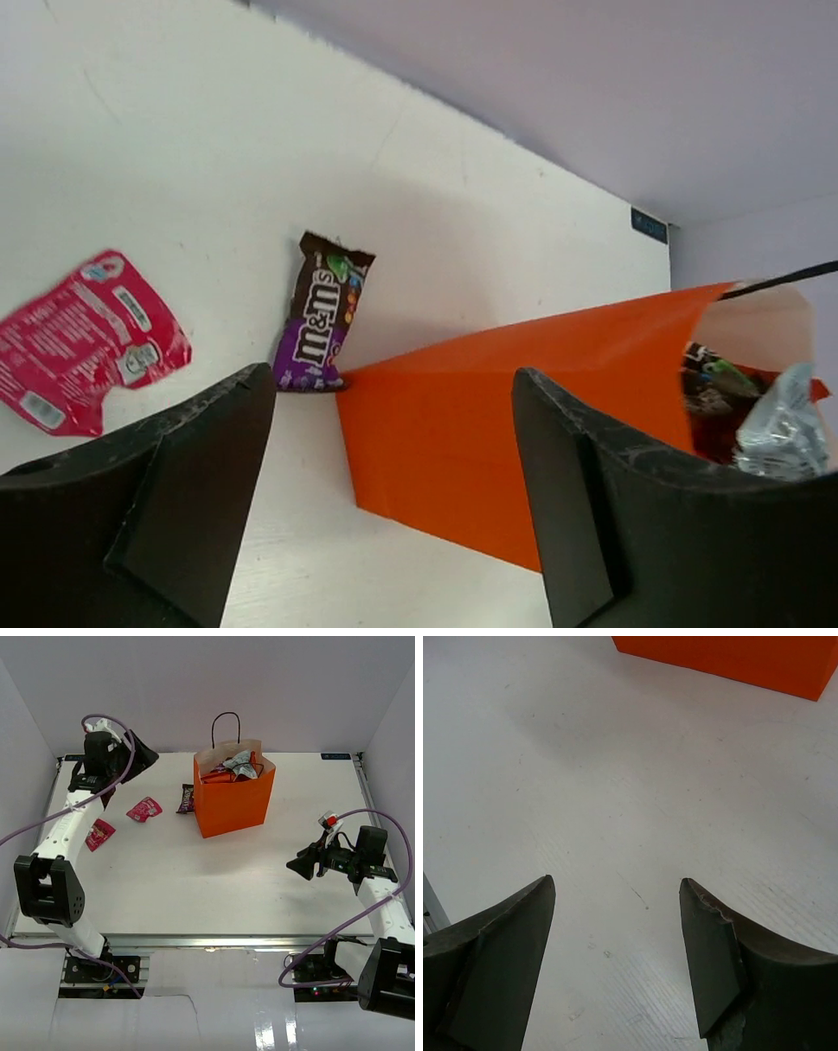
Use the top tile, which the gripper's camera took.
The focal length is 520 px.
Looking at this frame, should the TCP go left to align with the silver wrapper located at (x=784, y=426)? No
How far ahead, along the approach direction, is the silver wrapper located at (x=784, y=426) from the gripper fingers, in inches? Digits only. 2.0
